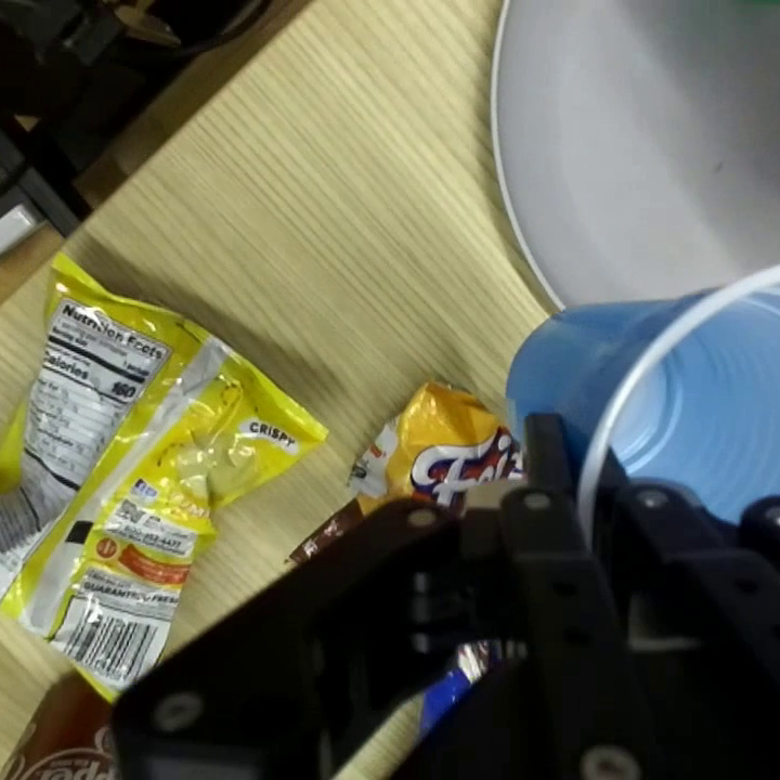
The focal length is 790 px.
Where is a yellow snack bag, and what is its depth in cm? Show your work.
Position in the image: (153, 429)
Edge pixels: (16, 618), (202, 329)
Apparent size = √((202 − 16)² + (618 − 329)²) = 344 px
True size ≈ 13.7 cm
Distance from the camera = focal length × true size ÷ apparent size = 790 × 13.7 ÷ 344 = 31.5 cm
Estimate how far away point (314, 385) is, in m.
0.361
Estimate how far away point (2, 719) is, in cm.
39.4
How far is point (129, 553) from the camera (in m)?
0.328
